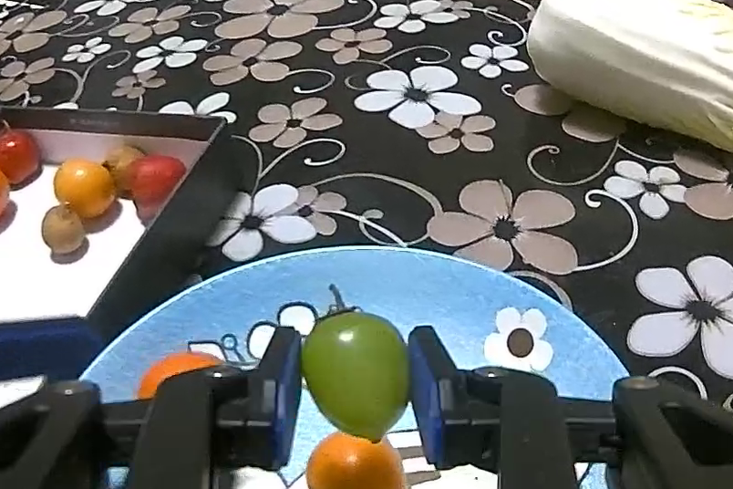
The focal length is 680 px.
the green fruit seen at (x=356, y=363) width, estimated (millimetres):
27
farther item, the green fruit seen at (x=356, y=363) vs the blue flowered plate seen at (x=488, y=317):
blue flowered plate
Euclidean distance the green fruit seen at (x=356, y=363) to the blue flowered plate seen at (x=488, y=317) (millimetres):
122
